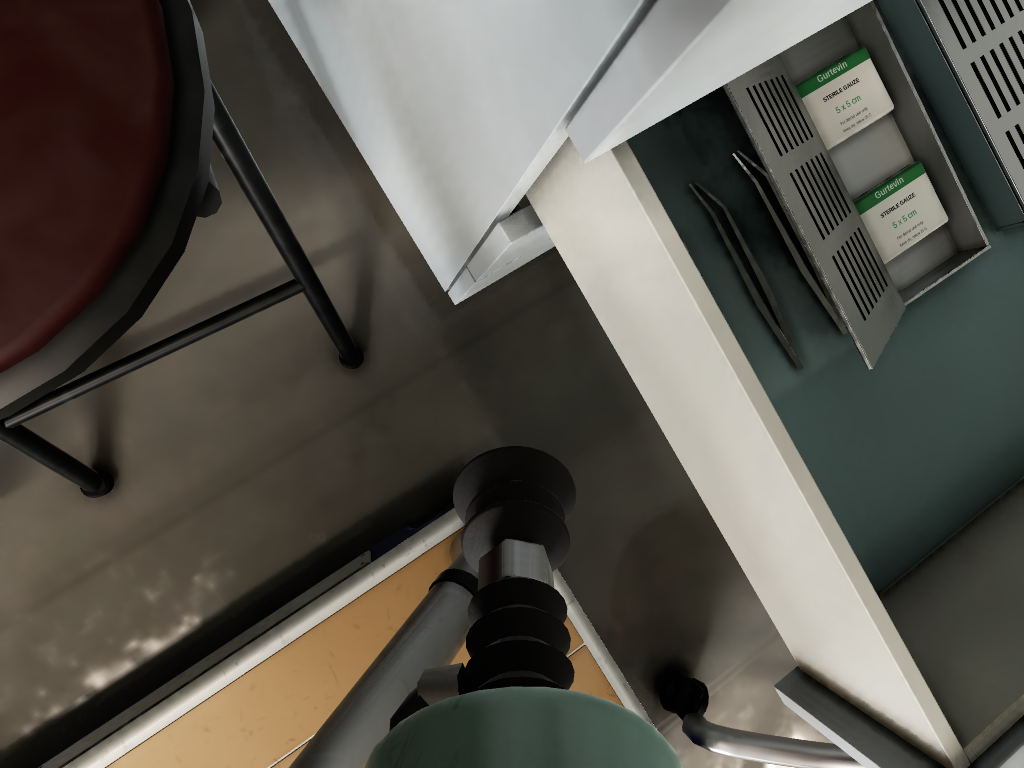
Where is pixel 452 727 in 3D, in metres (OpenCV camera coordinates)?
(-0.006, 0.036, 0.063)

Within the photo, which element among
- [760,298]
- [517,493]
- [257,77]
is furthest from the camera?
[257,77]

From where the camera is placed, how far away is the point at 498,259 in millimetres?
456

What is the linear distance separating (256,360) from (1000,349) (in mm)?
743

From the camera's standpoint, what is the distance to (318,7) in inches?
19.28

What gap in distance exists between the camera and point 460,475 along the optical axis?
4.69 inches

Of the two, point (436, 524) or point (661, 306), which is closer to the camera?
point (661, 306)

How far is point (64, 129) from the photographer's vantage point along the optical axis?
0.937ft

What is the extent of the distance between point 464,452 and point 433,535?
0.17 metres

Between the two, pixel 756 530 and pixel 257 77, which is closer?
pixel 756 530

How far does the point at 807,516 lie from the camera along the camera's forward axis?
11.92 inches

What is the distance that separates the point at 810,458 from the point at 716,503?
87 millimetres

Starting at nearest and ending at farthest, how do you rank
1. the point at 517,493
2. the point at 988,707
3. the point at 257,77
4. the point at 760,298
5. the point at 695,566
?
the point at 517,493 < the point at 988,707 < the point at 760,298 < the point at 257,77 < the point at 695,566

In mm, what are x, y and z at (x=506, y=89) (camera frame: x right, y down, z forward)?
(-3, -135, 277)

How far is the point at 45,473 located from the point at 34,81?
22.53 inches

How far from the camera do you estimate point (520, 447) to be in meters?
0.12

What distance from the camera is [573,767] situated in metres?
0.06

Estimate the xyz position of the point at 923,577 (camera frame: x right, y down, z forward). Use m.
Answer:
(0.296, 0.139, 0.435)

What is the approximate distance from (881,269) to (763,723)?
0.76 meters

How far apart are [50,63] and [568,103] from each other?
246 millimetres

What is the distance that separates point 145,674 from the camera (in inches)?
28.20

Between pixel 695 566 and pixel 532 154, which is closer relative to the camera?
pixel 532 154

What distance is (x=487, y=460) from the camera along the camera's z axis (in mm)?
117
